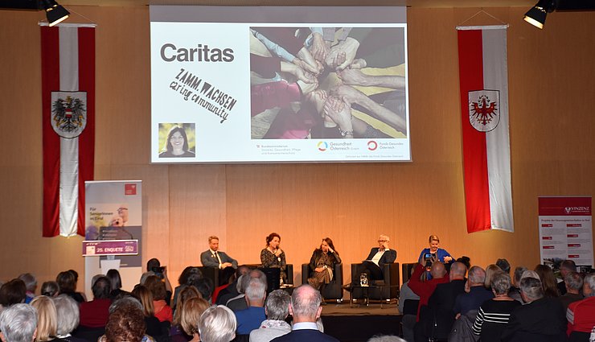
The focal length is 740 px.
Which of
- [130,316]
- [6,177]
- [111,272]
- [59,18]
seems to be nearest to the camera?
[130,316]

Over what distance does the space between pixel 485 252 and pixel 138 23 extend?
22.4ft

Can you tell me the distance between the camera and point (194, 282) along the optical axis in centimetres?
594

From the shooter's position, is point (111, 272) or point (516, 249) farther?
point (516, 249)

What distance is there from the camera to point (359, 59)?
1199cm

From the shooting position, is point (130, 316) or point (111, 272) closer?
point (130, 316)

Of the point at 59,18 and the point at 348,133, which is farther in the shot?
the point at 348,133

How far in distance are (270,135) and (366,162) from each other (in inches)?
64.6

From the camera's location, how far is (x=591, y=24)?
12.5 m

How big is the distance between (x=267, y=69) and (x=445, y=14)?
10.5 feet

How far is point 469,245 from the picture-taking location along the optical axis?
40.0ft

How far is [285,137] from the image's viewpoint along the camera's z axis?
11.7 meters

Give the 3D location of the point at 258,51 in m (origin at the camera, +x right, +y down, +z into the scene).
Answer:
(-0.63, -1.92, 11.82)

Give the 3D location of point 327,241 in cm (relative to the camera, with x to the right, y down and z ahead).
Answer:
(46, 106, 1115)

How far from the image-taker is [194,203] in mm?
11898

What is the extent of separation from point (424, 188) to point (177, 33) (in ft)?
15.6

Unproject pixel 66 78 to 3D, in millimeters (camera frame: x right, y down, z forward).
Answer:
(-3682, -1473, 11734)

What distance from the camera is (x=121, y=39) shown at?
39.2ft

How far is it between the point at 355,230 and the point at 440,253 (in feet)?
5.55

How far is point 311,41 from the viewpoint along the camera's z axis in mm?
11938

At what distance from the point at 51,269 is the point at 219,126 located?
348 centimetres

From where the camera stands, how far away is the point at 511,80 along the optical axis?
489 inches

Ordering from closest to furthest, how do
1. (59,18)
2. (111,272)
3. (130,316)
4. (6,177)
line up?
(130,316)
(111,272)
(59,18)
(6,177)
